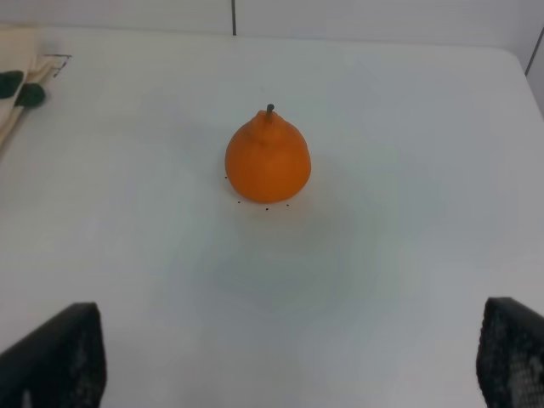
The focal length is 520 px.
The real width of the orange is roughly eight centimetres.
From where the picture was taken, the orange is about forty-four centimetres away.
